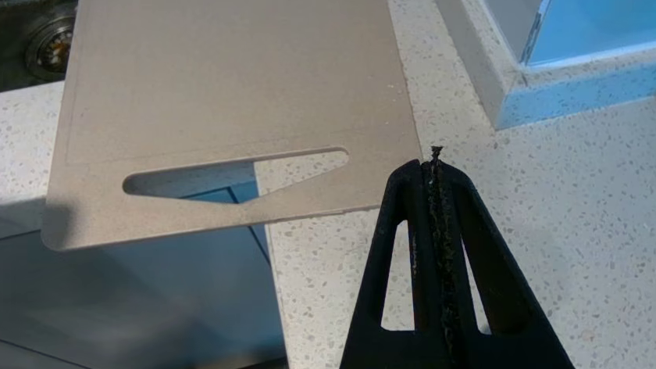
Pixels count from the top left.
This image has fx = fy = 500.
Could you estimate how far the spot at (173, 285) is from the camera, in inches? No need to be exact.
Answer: roughly 21 in
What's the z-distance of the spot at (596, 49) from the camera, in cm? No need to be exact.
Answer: roughly 31 cm
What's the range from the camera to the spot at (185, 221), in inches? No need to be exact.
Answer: roughly 13 in
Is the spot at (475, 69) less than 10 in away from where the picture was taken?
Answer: no
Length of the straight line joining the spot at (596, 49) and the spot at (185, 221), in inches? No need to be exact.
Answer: roughly 11 in
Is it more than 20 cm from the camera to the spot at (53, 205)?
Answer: yes
